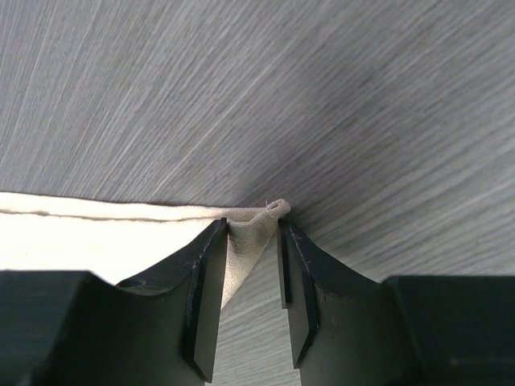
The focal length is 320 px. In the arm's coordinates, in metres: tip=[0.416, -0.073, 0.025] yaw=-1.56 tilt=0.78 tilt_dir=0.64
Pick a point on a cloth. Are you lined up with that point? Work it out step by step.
Cloth: at (113, 240)
Where the gripper would land if lowered straight down: (260, 226)
Gap right in the picture ≈ -0.123 m
Gap up in the picture ≈ -0.038 m
Picture right, in the arm's axes = (cos(yaw), sin(yaw)) = (cos(-1.56), sin(-1.56)) = (0.011, -1.000)
Picture up, in the arm's axes = (-sin(yaw), cos(yaw)) = (1.000, 0.011)
Move = gap right * picture right + gap up * picture up = -0.123 * (0.011, -1.000) + (-0.038) * (1.000, 0.011) = (-0.039, 0.123) m
Target = tip + move = (0.416, -0.073) + (-0.039, 0.123) = (0.377, 0.050) m
Length of the move = sqrt((-0.039)^2 + 0.123^2) = 0.129 m
Lined up (within 0.02 m)? 0.129 >= 0.02, so no
